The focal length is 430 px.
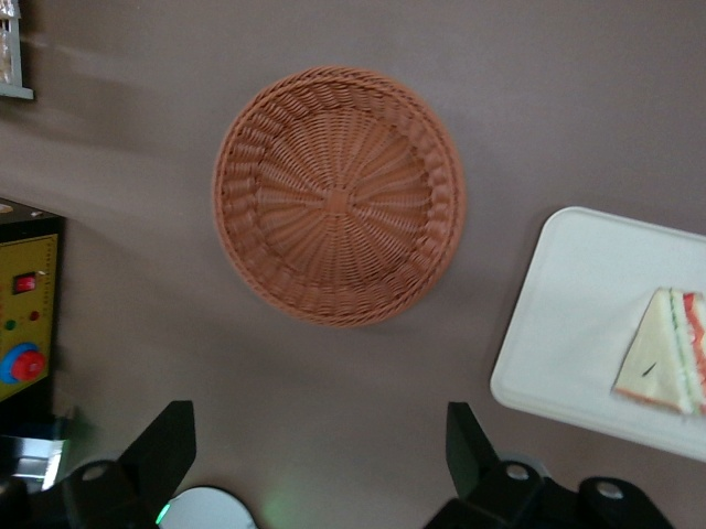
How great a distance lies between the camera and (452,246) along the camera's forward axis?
18.59 inches

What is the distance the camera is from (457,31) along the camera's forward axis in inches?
18.78

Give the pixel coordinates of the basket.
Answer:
[337,196]

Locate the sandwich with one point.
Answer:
(662, 353)

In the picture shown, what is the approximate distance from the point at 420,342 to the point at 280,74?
38.0 cm

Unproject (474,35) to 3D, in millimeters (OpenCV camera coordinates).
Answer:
(133, -262, 475)

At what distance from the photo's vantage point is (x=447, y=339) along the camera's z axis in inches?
21.99

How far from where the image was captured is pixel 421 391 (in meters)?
0.58

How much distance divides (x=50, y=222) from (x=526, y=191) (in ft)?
2.04

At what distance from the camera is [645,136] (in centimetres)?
47.2

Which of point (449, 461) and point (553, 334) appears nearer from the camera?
point (449, 461)

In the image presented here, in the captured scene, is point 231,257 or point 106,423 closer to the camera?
point 231,257

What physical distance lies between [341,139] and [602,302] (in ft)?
1.22

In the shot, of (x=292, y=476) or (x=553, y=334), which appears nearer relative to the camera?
(x=553, y=334)

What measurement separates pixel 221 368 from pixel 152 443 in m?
0.53

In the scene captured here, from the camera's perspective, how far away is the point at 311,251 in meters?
0.55

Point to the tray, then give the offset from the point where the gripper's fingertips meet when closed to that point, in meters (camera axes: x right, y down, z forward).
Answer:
[563,320], offset (0.269, 0.010, 0.365)

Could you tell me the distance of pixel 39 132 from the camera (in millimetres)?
582

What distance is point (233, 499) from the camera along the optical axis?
65.7cm

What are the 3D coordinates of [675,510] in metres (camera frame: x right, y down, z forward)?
(0.421, 0.317, 0.563)
